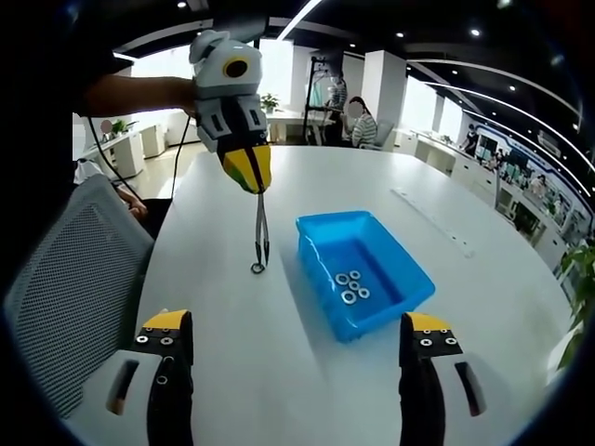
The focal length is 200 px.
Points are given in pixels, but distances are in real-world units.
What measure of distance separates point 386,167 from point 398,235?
0.467 meters

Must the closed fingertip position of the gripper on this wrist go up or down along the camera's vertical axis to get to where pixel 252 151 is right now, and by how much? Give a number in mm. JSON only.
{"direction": "up", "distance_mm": 137}

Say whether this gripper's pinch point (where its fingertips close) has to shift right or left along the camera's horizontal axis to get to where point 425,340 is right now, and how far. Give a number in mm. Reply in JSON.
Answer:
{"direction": "right", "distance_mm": 56}

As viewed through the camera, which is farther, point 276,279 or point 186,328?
point 276,279

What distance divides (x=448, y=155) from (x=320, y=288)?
140.64 inches

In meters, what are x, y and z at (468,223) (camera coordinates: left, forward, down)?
(-0.495, 0.417, -0.011)

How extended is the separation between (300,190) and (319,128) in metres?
2.159

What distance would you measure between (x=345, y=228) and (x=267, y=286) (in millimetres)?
147

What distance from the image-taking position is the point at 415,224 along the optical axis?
0.380 m

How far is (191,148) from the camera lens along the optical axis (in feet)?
11.314

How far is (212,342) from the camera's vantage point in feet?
0.537

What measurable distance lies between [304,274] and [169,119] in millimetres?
4720

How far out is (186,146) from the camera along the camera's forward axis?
361.7 cm

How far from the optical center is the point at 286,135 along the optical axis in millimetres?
2795

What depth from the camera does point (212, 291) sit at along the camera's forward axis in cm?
21.7

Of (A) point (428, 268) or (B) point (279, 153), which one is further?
(B) point (279, 153)

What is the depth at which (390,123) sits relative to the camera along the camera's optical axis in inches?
75.27

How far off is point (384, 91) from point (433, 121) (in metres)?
2.063

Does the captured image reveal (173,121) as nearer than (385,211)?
No

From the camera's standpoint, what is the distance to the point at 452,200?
53.4 centimetres

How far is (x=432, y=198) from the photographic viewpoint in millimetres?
514

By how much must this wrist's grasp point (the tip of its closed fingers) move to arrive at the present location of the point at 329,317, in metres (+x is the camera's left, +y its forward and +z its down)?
(-0.029, 0.071, 0.037)

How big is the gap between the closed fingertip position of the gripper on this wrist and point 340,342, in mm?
89

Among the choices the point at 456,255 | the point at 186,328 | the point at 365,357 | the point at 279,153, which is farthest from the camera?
the point at 279,153

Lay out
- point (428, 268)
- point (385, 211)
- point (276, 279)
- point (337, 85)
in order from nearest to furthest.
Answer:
point (276, 279) → point (428, 268) → point (385, 211) → point (337, 85)

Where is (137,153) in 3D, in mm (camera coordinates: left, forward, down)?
(2700, 2279, -1227)

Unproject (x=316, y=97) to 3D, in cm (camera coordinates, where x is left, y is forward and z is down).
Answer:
(-17.6, 164.1, -129.3)
